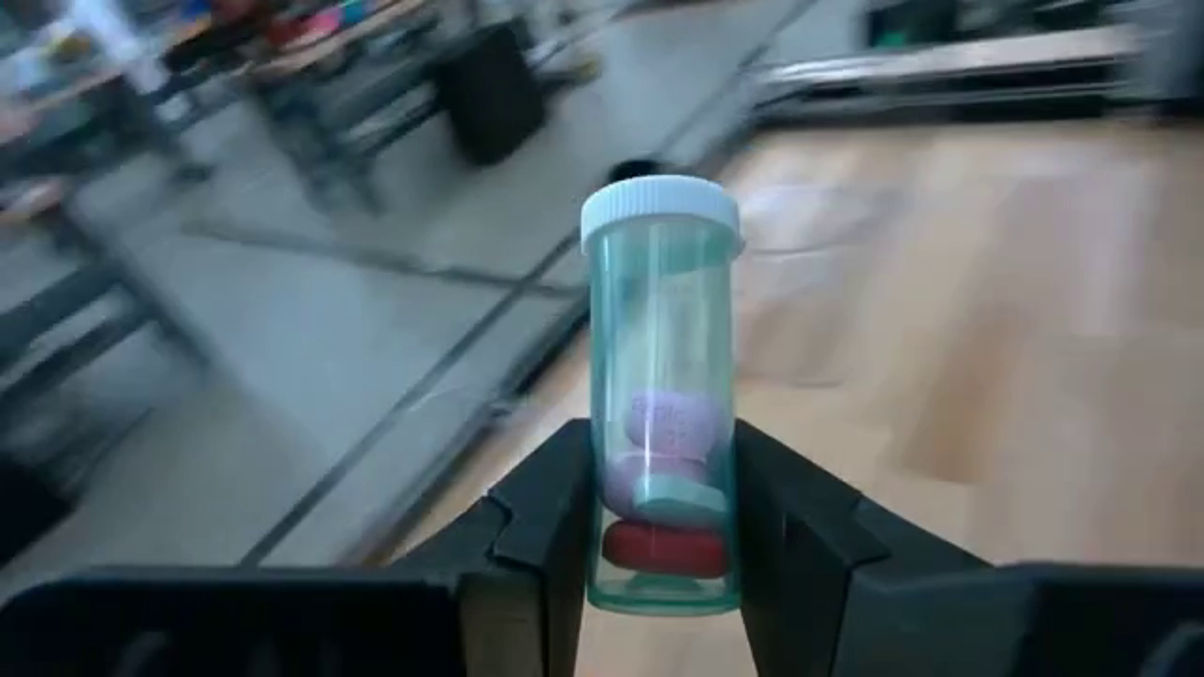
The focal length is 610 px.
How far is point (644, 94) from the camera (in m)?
3.529
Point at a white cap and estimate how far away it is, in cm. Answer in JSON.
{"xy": [649, 196], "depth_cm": 9.6}
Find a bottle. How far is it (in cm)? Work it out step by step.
Pixel: (663, 243)
Edge pixels: (662, 175), (662, 614)
Size in pixels = 614 - 175 = 439 px
Physical size ~ 6.6 cm
Depth = focal length * physical size / size in pixels = 610 * 6.6 / 439 = 9.2 cm
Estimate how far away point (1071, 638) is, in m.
0.037
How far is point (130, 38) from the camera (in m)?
2.930
